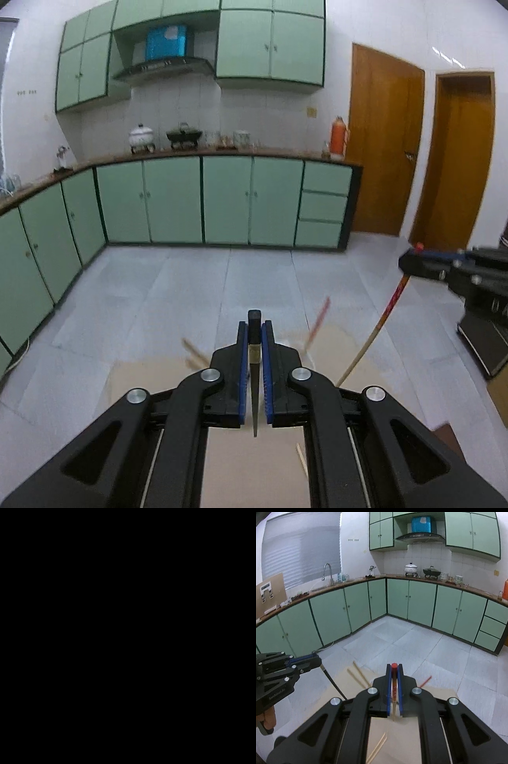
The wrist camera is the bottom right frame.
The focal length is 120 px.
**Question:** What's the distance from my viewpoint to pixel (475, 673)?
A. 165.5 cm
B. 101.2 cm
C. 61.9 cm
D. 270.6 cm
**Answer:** B

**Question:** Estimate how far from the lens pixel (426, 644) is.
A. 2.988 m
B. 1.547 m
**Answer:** B

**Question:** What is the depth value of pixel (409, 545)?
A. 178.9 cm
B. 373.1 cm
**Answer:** A

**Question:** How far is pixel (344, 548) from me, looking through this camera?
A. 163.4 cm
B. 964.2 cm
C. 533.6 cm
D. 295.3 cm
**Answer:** A

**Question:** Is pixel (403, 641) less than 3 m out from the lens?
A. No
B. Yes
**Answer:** B

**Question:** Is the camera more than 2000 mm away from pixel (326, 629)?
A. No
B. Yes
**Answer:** A

